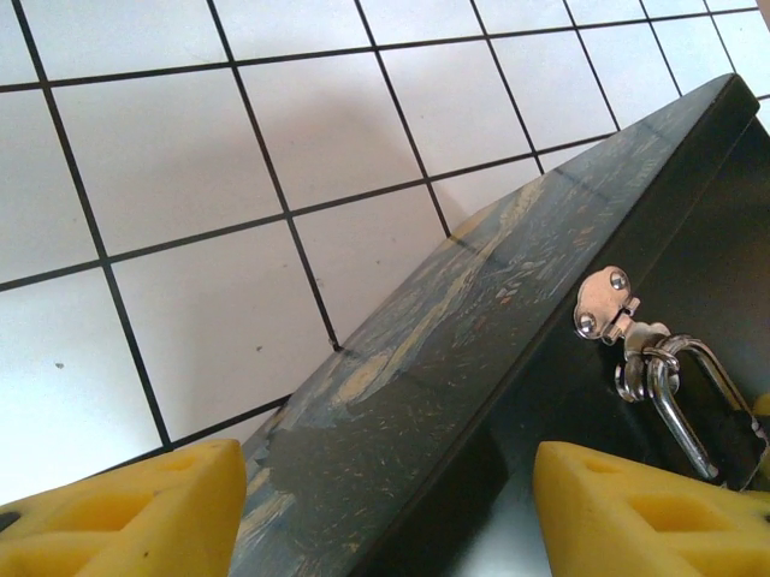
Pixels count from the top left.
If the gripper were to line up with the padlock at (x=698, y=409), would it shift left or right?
Right.

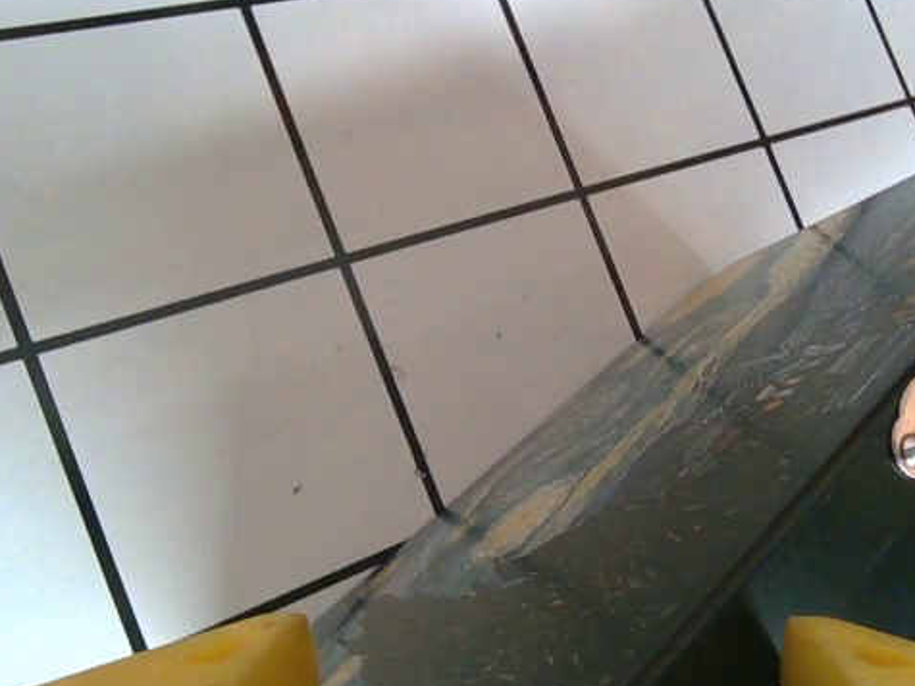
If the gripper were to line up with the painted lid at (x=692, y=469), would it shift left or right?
Right.

